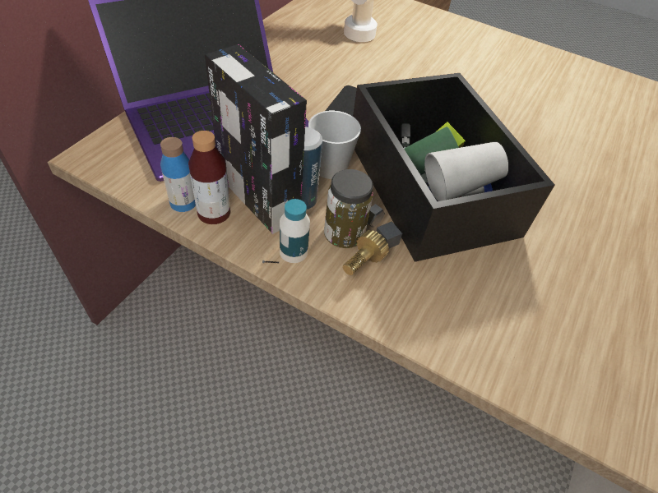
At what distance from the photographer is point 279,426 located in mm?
1232

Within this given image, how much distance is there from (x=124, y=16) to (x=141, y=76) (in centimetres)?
10.2

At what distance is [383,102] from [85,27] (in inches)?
22.59

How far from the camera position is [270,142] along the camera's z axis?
64.4cm

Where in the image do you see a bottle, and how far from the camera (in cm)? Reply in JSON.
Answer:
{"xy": [177, 175], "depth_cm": 73.6}

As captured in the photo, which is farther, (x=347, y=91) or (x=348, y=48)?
(x=348, y=48)

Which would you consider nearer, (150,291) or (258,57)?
(258,57)

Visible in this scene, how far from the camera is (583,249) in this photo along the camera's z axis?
2.678ft

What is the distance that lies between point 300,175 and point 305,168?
0.022 metres

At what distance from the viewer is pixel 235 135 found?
719mm

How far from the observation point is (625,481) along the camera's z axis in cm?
59.8

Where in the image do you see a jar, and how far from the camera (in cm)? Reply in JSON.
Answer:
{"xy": [348, 207], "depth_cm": 70.1}

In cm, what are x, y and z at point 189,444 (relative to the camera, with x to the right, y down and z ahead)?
(-33.2, 47.4, 118.7)

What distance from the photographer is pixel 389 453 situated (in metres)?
1.213

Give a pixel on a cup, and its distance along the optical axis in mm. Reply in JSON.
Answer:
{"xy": [335, 132], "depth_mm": 875}

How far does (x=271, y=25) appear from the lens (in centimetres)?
119.3

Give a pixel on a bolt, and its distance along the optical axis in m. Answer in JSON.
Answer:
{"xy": [368, 251], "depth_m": 0.734}

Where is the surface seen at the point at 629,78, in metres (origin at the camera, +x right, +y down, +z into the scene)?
(0.710, -0.397, 1.175)

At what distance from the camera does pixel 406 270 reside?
0.758m

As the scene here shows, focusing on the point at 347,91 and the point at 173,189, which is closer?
the point at 173,189

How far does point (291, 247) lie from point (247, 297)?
777 millimetres
